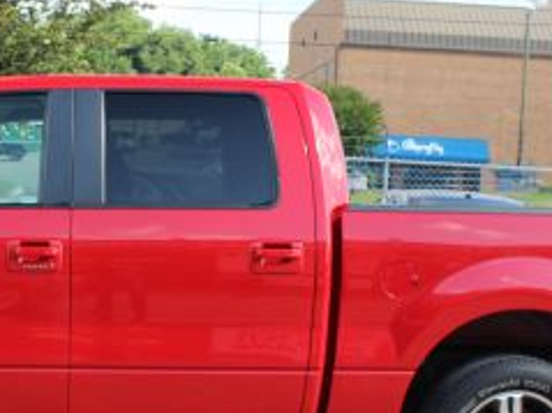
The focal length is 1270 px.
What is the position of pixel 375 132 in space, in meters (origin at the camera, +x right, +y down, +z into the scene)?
(4.82, -3.60, 63.20)

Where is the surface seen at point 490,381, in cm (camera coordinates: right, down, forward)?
(92, 76, 554)

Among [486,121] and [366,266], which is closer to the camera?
[366,266]

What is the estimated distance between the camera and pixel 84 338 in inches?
208

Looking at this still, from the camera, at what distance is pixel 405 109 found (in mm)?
75098

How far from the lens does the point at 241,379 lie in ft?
17.6

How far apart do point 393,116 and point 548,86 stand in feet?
31.5

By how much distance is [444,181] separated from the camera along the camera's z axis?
25146 mm

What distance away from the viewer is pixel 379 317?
544 centimetres

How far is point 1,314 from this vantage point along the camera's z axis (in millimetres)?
5235

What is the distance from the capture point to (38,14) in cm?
2214

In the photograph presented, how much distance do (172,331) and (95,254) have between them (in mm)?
455

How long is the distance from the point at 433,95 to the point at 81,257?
71.2m

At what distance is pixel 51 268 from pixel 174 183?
0.65 m

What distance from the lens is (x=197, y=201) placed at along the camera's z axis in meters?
5.42

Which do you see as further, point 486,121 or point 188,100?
point 486,121

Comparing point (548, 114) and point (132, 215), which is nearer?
point (132, 215)

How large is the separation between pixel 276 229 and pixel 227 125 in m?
0.53

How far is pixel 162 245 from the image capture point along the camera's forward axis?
5.29 m

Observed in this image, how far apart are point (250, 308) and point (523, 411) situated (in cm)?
131

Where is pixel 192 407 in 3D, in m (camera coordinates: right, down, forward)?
(-0.35, 0.86, 5.38)
